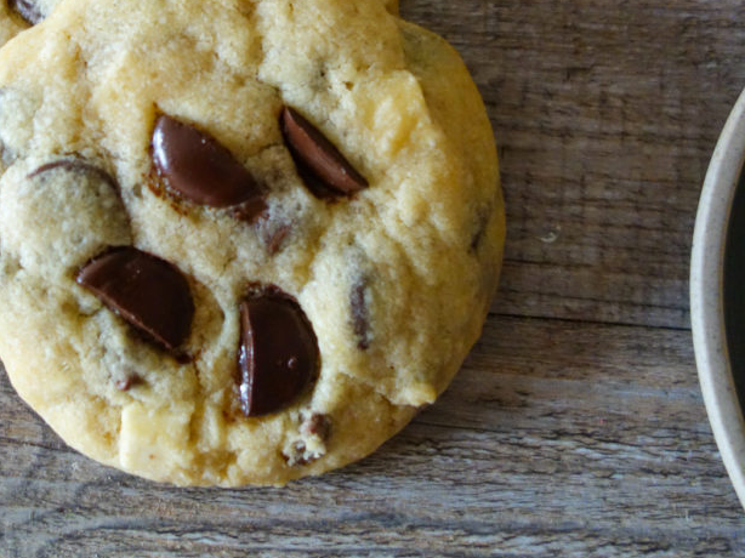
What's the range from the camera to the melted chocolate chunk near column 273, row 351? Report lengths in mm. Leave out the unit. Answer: 244
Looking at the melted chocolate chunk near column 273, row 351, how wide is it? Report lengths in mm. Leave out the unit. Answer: 11
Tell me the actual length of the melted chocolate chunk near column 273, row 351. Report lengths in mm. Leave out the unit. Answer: 18
